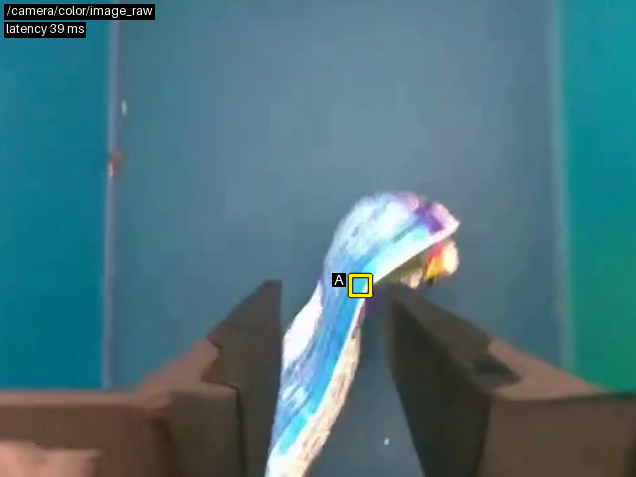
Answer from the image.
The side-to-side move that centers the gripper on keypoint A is 9 mm right.
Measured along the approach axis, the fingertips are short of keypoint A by 9 mm.
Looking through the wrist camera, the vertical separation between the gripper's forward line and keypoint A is 2 mm up.
